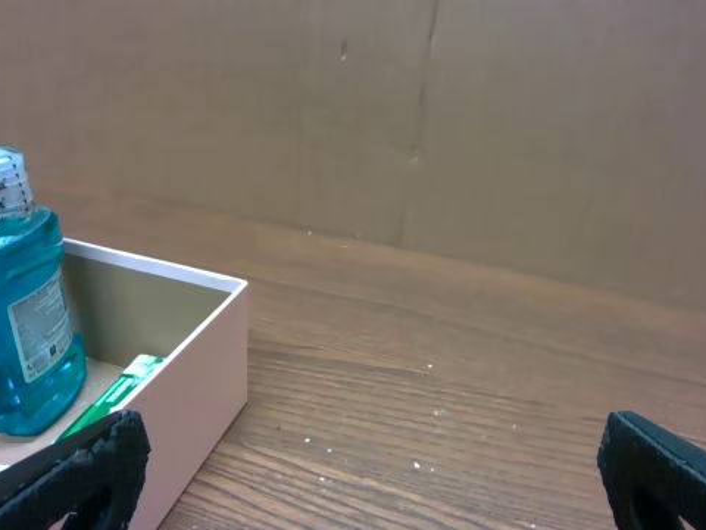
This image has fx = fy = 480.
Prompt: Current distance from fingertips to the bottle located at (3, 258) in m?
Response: Roughly 0.26 m.

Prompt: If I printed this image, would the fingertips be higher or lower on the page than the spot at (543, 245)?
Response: Lower.

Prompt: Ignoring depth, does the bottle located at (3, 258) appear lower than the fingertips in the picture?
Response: No.

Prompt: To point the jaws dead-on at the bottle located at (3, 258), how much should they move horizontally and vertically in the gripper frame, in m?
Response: Left: 0.20 m, down: 0.03 m.

